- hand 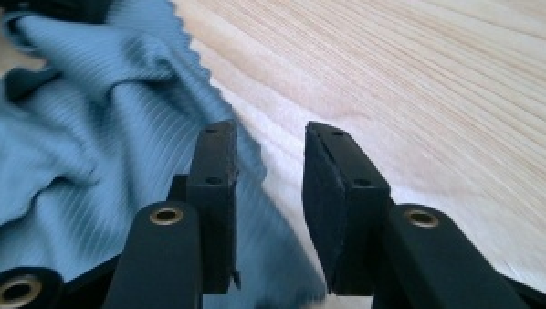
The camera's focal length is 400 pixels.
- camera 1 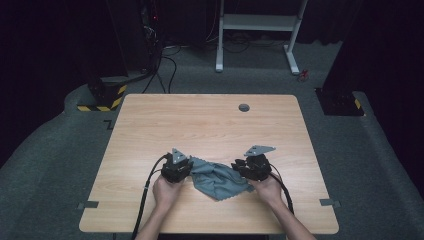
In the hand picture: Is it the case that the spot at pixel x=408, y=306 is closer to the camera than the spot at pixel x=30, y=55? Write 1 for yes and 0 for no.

1

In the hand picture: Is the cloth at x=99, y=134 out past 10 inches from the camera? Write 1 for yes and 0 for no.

0

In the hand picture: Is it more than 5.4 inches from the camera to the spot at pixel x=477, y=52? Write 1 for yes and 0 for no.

1

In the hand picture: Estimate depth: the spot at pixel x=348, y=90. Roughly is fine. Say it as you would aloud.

seven inches

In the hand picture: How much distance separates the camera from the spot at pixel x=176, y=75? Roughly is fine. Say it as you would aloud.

seven inches

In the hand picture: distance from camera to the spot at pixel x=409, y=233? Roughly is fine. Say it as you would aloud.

three inches

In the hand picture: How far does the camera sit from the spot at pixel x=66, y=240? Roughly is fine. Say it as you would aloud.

five inches

